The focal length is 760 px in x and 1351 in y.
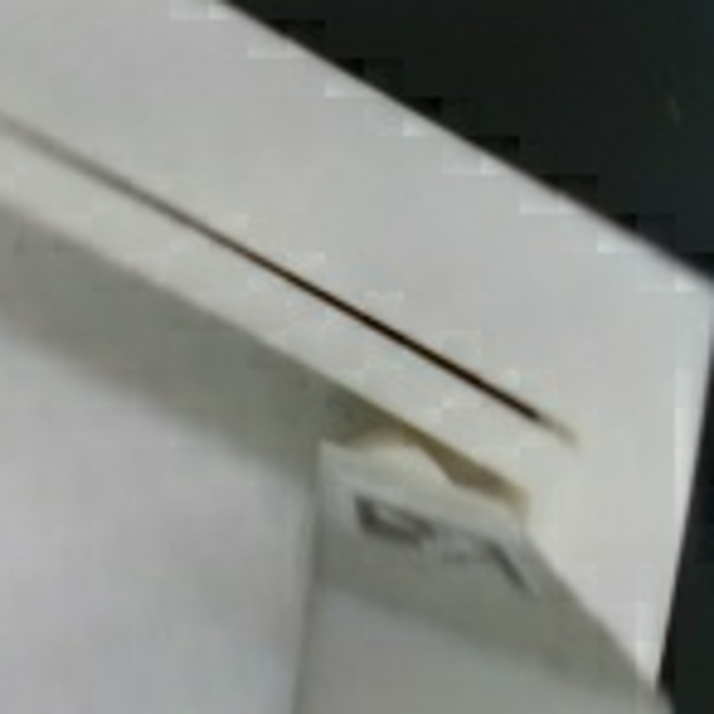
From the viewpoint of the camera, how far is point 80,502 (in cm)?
15.3

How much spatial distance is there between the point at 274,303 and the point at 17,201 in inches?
1.59

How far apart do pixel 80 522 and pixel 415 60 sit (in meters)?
0.083

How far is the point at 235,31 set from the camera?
12.4 centimetres

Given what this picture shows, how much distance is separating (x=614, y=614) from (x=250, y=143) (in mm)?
75

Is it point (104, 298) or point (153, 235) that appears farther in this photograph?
point (104, 298)

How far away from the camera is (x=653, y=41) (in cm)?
15.5

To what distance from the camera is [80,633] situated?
0.503 feet

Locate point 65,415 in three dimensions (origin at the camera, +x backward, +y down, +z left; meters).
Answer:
(-0.153, 0.006, 0.056)

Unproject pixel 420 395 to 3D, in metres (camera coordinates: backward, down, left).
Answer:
(-0.126, 0.004, -0.010)

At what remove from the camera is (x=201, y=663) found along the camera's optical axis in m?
0.153

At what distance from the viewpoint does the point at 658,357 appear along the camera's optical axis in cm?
12.6

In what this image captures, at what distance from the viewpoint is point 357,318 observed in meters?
0.127

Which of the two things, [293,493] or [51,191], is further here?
[293,493]

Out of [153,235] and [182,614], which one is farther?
[182,614]

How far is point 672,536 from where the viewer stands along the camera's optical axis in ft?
0.416

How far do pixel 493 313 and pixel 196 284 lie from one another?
0.158 feet

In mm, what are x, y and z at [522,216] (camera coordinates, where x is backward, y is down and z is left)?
(-125, -13, -27)

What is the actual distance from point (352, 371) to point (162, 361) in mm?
45

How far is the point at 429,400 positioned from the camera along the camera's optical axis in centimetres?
12.6

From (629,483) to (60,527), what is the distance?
4.20 inches
